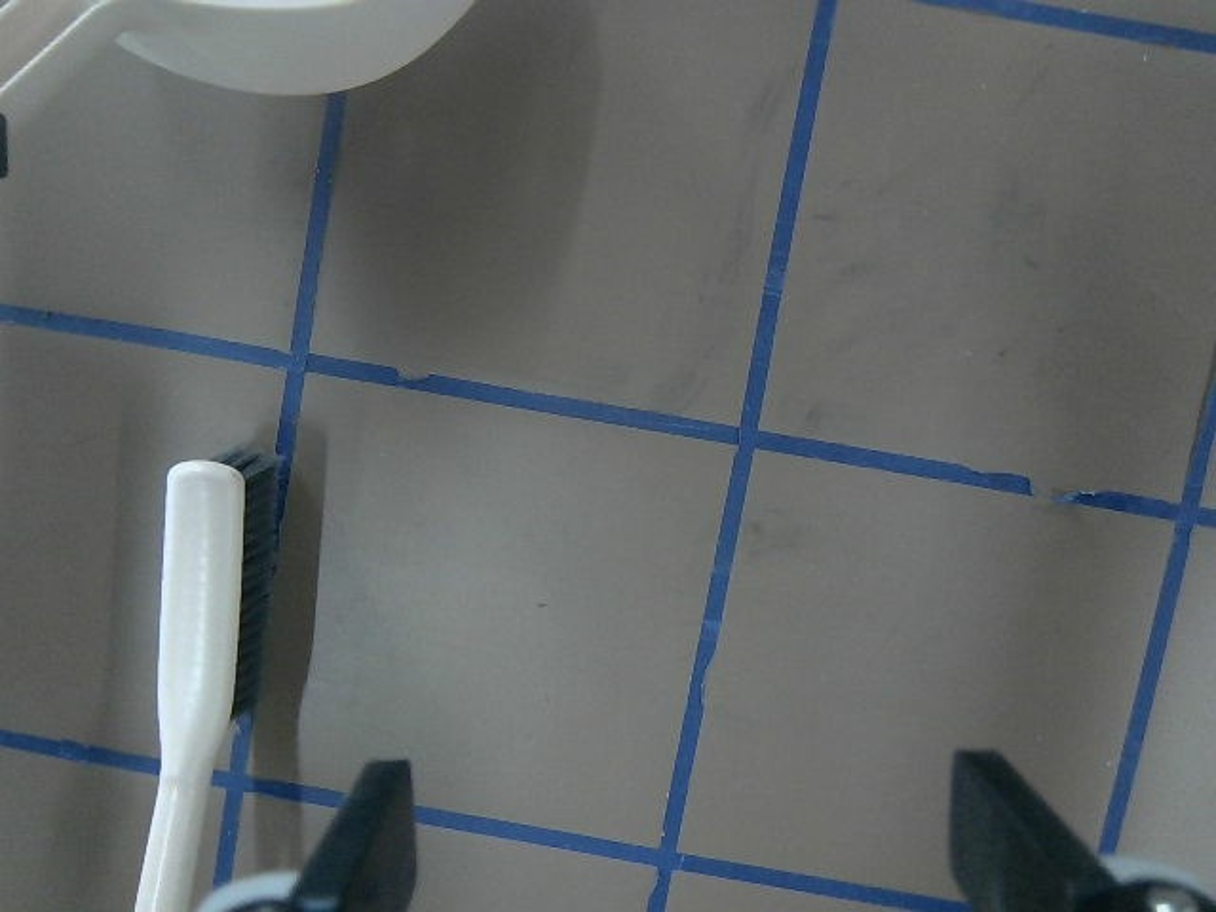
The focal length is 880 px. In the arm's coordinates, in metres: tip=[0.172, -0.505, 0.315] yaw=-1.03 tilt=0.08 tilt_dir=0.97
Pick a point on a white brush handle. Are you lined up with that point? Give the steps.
White brush handle: at (204, 498)
Where the gripper would land: (655, 549)
Error right in the picture ≈ -0.216 m
Error up in the picture ≈ 0.034 m
Picture right, in the arm's axes = (cos(yaw), sin(yaw)) = (cos(-1.03), sin(-1.03)) = (0.515, -0.857)
Picture up, in the arm's axes = (-sin(yaw), cos(yaw)) = (0.857, 0.515)
Move = error right × picture right + error up × picture up = -0.216 × (0.515, -0.857) + 0.034 × (0.857, 0.515) = (-0.082, 0.203) m
Goal = tip + move = (0.172, -0.505) + (-0.082, 0.203) = (0.090, -0.302) m
Length of the move = √((-0.082)² + 0.203²) = 0.219 m
Lined up (within 0.02 m)? 0.219 ≥ 0.02, so no
